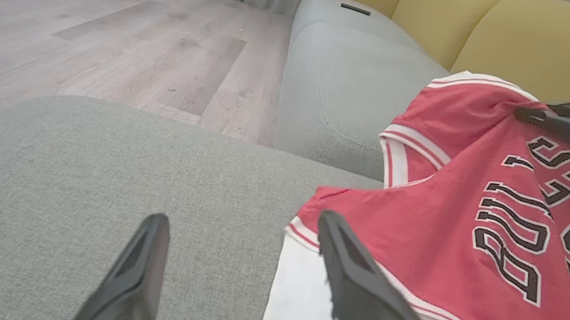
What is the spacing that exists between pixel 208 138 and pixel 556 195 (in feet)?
1.08

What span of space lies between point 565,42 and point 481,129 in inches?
36.89

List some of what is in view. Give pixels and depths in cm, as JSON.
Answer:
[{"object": "grey seat", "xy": [349, 83], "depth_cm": 86.5}]

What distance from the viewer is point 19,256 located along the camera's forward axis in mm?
208

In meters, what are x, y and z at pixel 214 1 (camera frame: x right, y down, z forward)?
(-0.588, -1.305, 3.178)

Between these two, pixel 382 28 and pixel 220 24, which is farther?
pixel 220 24

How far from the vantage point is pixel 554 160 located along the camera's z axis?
0.34m

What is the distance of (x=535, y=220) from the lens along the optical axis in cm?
31.5

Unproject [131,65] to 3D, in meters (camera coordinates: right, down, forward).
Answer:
(-0.615, -0.382, 1.489)

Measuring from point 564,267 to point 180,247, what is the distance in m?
0.28

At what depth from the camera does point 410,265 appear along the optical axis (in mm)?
287

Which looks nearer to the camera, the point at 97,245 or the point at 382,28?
the point at 97,245

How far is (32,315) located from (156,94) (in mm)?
1236

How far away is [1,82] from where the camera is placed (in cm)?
106.8

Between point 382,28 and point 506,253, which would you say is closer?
point 506,253

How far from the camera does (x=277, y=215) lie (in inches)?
12.65

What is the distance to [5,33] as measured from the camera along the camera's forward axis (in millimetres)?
1364

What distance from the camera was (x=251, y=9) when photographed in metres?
3.38
